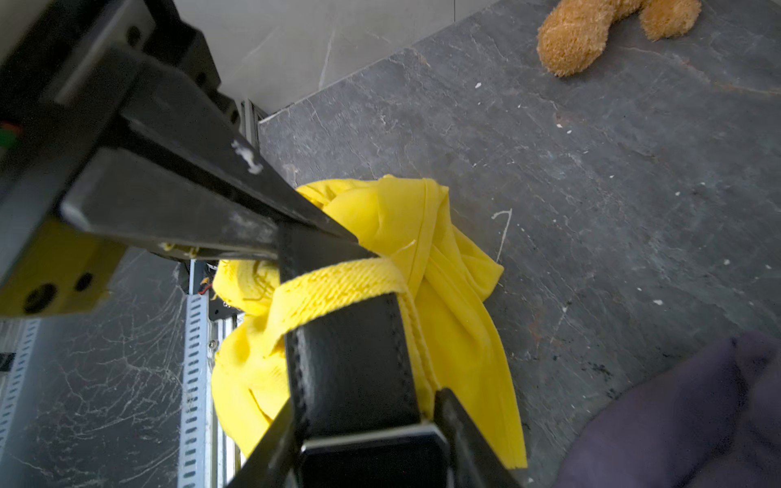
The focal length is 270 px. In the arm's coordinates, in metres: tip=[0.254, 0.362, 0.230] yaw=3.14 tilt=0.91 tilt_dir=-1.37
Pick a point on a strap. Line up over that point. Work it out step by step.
Strap: pixel (348, 358)
Where the gripper would land: (378, 400)
Offset right in the image ≈ -0.001 m
Offset up in the image ≈ 0.011 m
Image right, in the arm's axes = (cos(yaw), sin(yaw)) = (cos(3.14), sin(3.14)) = (-1.000, 0.002)
Image up, in the arm's axes = (-sin(yaw), cos(yaw)) = (-0.002, -1.000)
Move = offset right × image right + offset up × image up = -0.001 × (-1.000, 0.002) + 0.011 × (-0.002, -1.000) = (0.001, -0.011) m
Target = tip + move = (0.254, 0.362) + (0.001, -0.011) = (0.255, 0.351) m
Length of the move = √(0.001² + (-0.011)²) = 0.011 m
Lined up before moving (within 0.02 m)? 0.011 < 0.02, so yes
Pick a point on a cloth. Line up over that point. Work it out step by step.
Cloth: pixel (432, 265)
Where the gripper would land: (378, 400)
Offset right in the image ≈ 0.014 m
Offset up in the image ≈ 0.108 m
Image right, in the arm's axes = (cos(yaw), sin(yaw)) = (cos(3.14), sin(3.14)) = (-1.000, 0.002)
Image up, in the arm's axes = (-sin(yaw), cos(yaw)) = (-0.002, -1.000)
Move = offset right × image right + offset up × image up = 0.014 × (-1.000, 0.002) + 0.108 × (-0.002, -1.000) = (-0.014, -0.108) m
Target = tip + move = (0.254, 0.362) + (-0.014, -0.108) = (0.240, 0.254) m
Length of the move = √((-0.014)² + (-0.108)²) = 0.109 m
Lined up before moving (within 0.02 m)? 0.109 ≥ 0.02, so no
